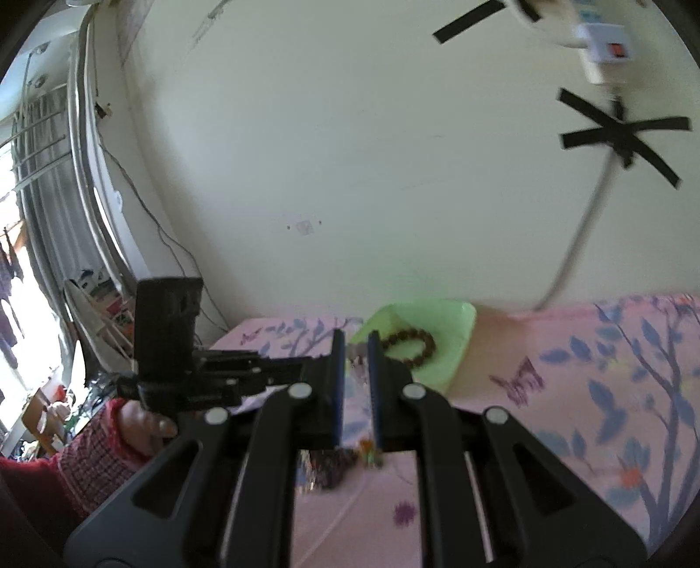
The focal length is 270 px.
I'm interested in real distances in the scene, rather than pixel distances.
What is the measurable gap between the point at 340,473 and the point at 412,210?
0.347 m

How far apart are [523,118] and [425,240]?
22.1cm

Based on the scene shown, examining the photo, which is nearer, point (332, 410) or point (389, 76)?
point (332, 410)

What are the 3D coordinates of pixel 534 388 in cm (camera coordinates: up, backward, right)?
(-13.2, -24.6, 21.3)

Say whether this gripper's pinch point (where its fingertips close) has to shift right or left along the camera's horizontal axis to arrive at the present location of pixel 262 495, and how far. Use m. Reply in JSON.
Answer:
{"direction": "left", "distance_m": 0.021}

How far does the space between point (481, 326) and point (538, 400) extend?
16.9 cm

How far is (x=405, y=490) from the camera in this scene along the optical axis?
0.204m

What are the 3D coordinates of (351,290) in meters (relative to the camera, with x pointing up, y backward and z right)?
(-0.026, -0.506, -0.005)

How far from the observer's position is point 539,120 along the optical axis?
21.3 cm

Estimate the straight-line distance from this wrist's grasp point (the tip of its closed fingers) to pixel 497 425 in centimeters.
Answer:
8.0

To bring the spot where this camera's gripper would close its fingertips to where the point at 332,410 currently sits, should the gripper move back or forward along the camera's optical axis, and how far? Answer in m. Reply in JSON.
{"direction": "back", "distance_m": 0.055}

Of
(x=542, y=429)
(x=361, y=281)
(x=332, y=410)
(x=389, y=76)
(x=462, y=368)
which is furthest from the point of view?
(x=361, y=281)

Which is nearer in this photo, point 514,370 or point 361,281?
point 514,370

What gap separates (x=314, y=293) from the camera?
56.5cm

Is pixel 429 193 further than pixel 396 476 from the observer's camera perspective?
Yes

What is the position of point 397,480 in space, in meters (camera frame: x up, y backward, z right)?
(-0.213, -0.219, 0.045)

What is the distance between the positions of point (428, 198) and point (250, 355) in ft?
0.942

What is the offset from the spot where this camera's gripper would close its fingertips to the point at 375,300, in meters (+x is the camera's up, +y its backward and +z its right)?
(-0.007, -0.360, 0.036)

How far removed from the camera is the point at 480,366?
319mm

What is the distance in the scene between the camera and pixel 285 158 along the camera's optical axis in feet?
1.363

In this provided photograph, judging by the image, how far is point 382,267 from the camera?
441 millimetres

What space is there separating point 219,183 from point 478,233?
0.534 m

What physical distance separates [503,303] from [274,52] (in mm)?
538

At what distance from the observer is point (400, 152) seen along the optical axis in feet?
1.059

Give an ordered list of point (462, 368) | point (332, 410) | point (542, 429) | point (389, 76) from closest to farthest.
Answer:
1. point (332, 410)
2. point (542, 429)
3. point (389, 76)
4. point (462, 368)

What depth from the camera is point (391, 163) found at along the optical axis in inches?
13.29

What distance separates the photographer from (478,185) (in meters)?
0.296
